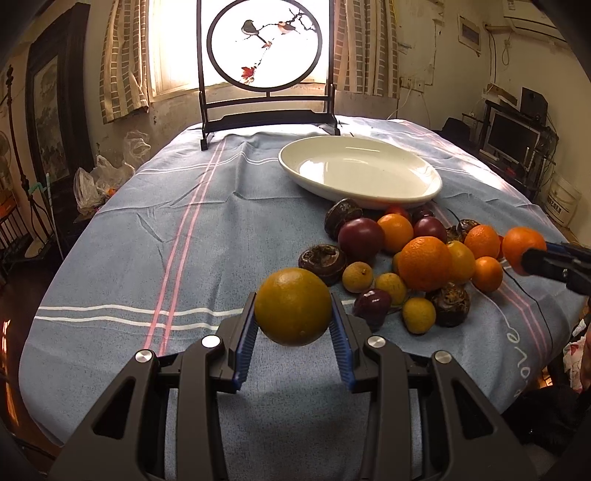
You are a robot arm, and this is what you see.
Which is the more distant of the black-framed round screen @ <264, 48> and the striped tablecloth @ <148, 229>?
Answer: black-framed round screen
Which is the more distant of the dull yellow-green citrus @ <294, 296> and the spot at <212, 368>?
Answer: dull yellow-green citrus @ <294, 296>
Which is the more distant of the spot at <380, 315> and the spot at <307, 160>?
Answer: spot at <307, 160>
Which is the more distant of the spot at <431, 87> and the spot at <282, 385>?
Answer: spot at <431, 87>
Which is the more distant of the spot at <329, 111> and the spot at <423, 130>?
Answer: spot at <423, 130>
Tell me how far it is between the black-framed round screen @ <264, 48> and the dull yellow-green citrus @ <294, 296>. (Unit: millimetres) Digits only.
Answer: 609
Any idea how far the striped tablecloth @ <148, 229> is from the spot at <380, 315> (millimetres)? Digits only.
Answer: 261
